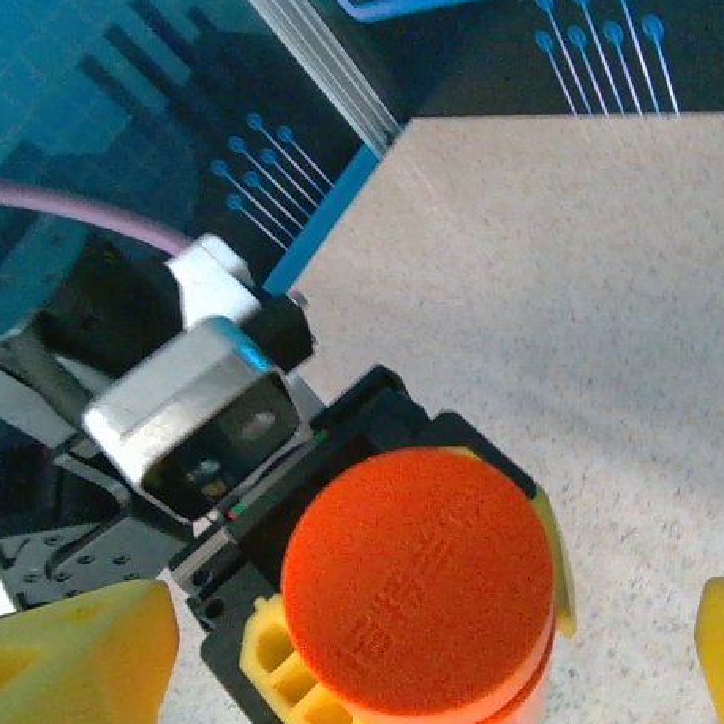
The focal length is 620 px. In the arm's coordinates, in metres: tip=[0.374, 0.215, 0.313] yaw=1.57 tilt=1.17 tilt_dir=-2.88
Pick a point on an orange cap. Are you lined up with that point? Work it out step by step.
Orange cap: at (418, 568)
Spot straight below the gripper: (464, 625)
Offset right in the image ~ -0.008 m
Offset up in the image ~ 0.010 m
Image right, in the arm's axes = (cos(yaw), sin(yaw)) = (cos(1.57), sin(1.57)) = (0.001, 1.000)
Image up, in the arm's axes = (-sin(yaw), cos(yaw)) = (-1.000, 0.001)
Move = offset right * image right + offset up * image up = -0.008 * (0.001, 1.000) + 0.010 * (-1.000, 0.001) = (-0.010, -0.008) m
Target = tip + move = (0.374, 0.215) + (-0.010, -0.008) = (0.364, 0.207) m
Length of the move = sqrt((-0.010)**2 + (-0.008)**2) = 0.013 m
Lined up (within 0.02 m)? 0.013 < 0.02, so yes
